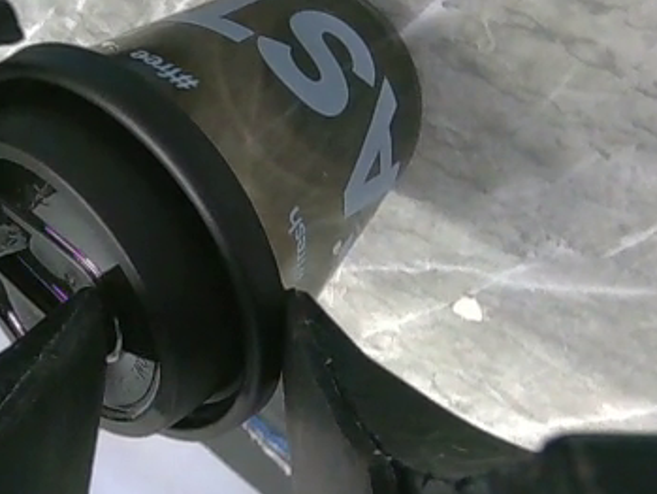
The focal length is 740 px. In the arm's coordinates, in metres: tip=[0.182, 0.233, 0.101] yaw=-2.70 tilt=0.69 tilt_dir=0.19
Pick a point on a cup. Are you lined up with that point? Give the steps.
Cup: at (319, 127)
Going straight down, the gripper lands at: (192, 306)
Offset right in the image ≈ 0.004 m
Offset up in the image ≈ 0.024 m
Image right, in the arm's axes = (cos(yaw), sin(yaw)) = (cos(-2.70), sin(-2.70)) = (-0.904, -0.427)
Image up, in the arm's axes = (-sin(yaw), cos(yaw)) = (0.427, -0.904)
Move = offset right × image right + offset up × image up = 0.004 × (-0.904, -0.427) + 0.024 × (0.427, -0.904) = (0.007, -0.023) m
Target = tip + move = (0.182, 0.233) + (0.007, -0.023) = (0.189, 0.210) m
Length of the move = √(0.007² + (-0.023)²) = 0.024 m
Lined up (within 0.02 m)? 0.024 ≥ 0.02, so no
